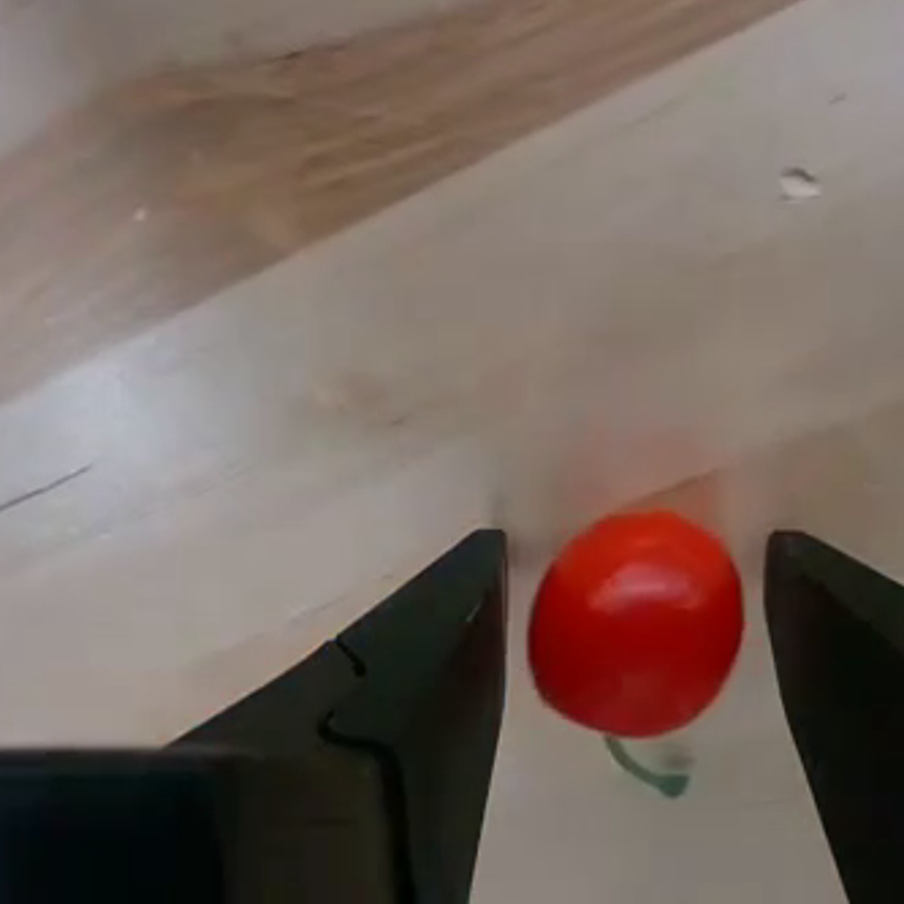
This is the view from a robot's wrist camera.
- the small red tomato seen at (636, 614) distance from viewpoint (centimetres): 9.4
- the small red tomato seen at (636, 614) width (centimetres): 2.3
